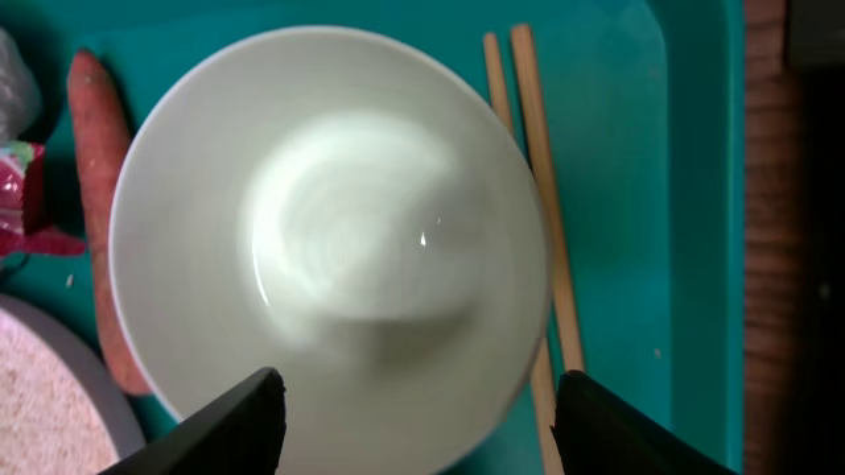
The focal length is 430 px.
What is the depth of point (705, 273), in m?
0.130
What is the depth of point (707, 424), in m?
0.133
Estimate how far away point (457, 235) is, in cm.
14.1
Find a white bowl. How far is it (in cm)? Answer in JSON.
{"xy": [330, 255], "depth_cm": 15.3}
